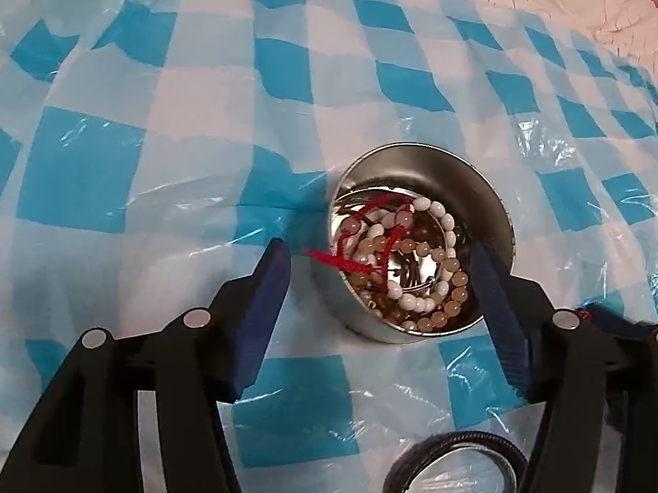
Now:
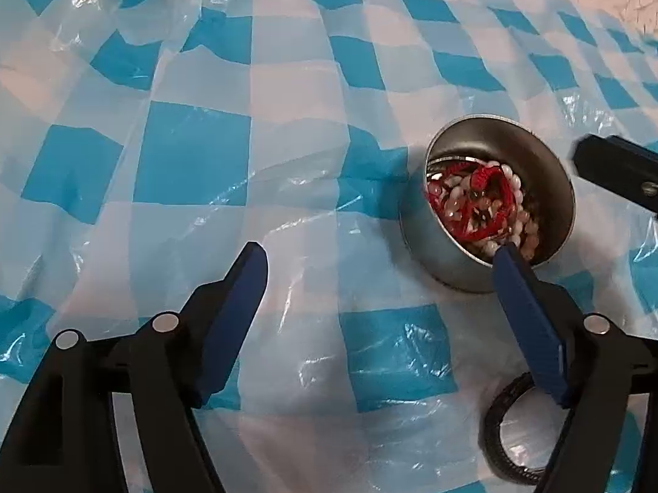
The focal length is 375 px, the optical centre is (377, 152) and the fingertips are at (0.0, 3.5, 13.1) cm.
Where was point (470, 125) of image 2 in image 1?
[402, 152]
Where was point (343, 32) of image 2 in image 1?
[276, 35]
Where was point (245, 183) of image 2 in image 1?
[124, 208]
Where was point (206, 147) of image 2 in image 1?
[91, 163]
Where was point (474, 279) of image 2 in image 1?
[384, 330]
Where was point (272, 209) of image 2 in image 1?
[156, 238]
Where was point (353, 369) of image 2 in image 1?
[239, 422]
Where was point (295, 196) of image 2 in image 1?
[184, 225]
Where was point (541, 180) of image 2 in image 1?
[480, 220]
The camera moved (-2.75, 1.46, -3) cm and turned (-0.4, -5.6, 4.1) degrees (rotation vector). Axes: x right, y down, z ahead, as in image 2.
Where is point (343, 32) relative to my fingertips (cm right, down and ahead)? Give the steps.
In image 1: (276, 35)
Lens distortion: too large to triangulate
Depth ≈ 30.5 cm
Right of the camera ≈ -2.9 cm
Down from the camera ≈ -10.1 cm
Offset = (right, down, depth) - fingertips = (-2.9, -10.1, 30.5) - (0.0, 3.5, 13.1) = (-2.9, -13.6, 17.4) cm
Would the fingertips close on that exact spot? no
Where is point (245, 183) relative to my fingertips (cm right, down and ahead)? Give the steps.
In image 1: (124, 208)
Lens distortion: too large to triangulate
Depth ≈ 17.0 cm
Right of the camera ≈ -6.3 cm
Down from the camera ≈ 1.5 cm
Offset = (right, down, depth) - fingertips = (-6.3, 1.5, 17.0) - (0.0, 3.5, 13.1) = (-6.3, -2.0, 3.9) cm
Would the fingertips close on that exact spot? no
